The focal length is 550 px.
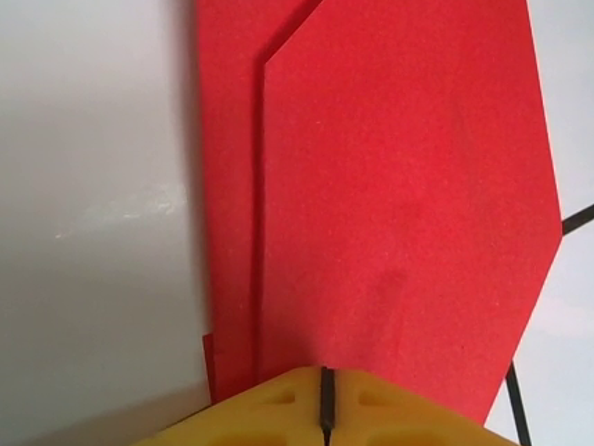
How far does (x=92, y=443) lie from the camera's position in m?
0.079

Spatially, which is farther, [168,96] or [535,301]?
[535,301]

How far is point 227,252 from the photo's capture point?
0.290ft

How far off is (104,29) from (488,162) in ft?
0.271

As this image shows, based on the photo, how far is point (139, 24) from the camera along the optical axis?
0.083 meters

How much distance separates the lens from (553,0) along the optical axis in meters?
0.140

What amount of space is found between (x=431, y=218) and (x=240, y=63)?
0.161 ft

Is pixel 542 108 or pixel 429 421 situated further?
pixel 542 108

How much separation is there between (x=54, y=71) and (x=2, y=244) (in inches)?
0.97

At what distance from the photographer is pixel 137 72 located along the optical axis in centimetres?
8.3

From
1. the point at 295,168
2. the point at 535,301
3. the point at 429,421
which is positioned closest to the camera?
the point at 429,421

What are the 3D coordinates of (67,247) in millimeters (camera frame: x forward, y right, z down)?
(77, -32, 3)

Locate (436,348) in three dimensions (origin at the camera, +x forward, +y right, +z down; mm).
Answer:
(110, 28, 25)

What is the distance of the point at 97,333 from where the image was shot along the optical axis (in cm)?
7.9

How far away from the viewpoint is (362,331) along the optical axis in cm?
10.0

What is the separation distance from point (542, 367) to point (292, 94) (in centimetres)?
9.4

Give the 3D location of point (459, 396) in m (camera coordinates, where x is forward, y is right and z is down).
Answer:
(0.114, 0.034, 0.036)

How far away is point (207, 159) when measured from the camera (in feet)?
0.286

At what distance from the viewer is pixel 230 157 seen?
0.089 m

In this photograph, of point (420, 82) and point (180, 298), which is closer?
point (180, 298)

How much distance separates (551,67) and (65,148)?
12.1 cm

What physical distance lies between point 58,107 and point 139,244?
2.2cm

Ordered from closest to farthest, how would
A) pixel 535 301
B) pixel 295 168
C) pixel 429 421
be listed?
pixel 429 421
pixel 295 168
pixel 535 301
